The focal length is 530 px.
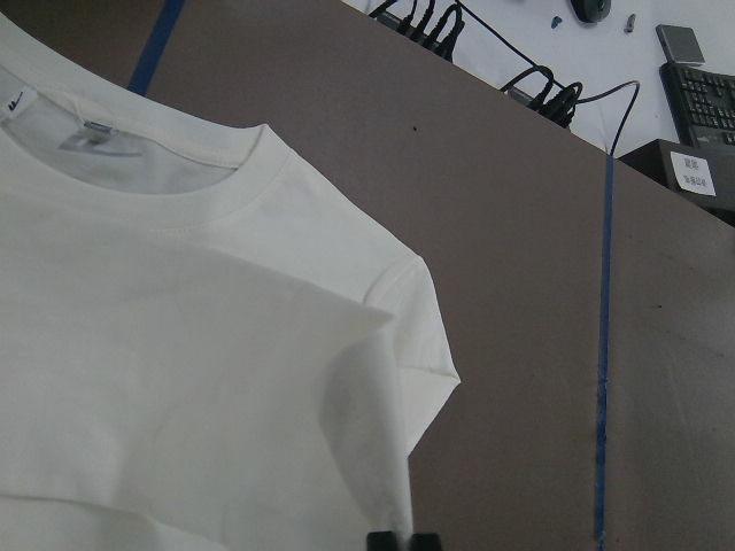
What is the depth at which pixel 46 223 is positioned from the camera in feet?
0.904

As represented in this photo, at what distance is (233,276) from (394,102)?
0.626 feet

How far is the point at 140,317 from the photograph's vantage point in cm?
28.7

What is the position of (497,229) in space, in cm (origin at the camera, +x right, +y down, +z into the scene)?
(10.4, -4.0, 43.0)

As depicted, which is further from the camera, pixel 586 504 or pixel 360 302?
pixel 586 504

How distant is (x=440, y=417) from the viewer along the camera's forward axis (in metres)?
0.362

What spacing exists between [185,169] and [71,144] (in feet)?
0.197

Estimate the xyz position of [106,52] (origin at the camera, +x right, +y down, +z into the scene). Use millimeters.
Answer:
(-154, -133, 313)

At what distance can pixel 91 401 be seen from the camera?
0.266 meters

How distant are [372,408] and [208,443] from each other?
13.2 centimetres

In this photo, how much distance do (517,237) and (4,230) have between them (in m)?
0.350

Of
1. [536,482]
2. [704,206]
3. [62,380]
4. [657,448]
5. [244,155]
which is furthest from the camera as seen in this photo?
[704,206]

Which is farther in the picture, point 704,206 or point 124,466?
point 704,206

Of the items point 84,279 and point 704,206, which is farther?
point 704,206

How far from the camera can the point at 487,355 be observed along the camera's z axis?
394 millimetres

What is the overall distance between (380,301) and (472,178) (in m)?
0.141

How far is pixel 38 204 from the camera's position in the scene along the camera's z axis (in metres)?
0.276

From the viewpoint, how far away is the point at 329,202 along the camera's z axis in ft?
1.181

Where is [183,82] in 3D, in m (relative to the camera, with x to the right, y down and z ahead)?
(-0.115, -0.122, 0.331)

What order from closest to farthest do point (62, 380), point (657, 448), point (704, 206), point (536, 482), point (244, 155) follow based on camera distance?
point (62, 380)
point (244, 155)
point (536, 482)
point (657, 448)
point (704, 206)

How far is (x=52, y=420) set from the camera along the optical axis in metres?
0.256

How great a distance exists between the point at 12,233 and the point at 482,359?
0.990ft

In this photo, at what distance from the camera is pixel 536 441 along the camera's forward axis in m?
0.396
